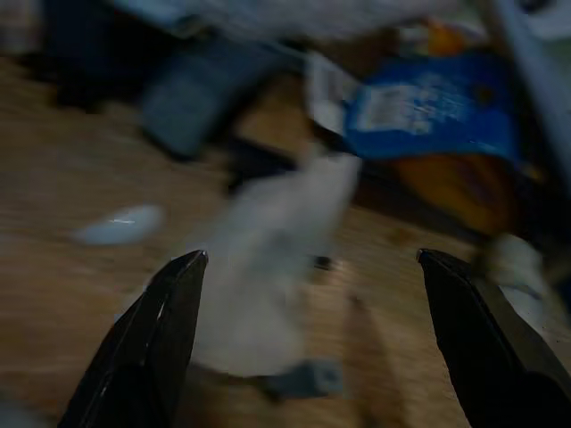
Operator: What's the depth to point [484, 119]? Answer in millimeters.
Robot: 170 millimeters.
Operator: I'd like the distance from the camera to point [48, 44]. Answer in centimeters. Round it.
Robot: 22 centimeters.
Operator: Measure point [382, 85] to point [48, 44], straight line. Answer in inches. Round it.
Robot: 8 inches.
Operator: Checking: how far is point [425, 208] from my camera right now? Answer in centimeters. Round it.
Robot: 22 centimeters.
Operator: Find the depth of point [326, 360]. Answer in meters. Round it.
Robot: 0.15 meters.
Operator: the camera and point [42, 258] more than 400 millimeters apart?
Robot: No.
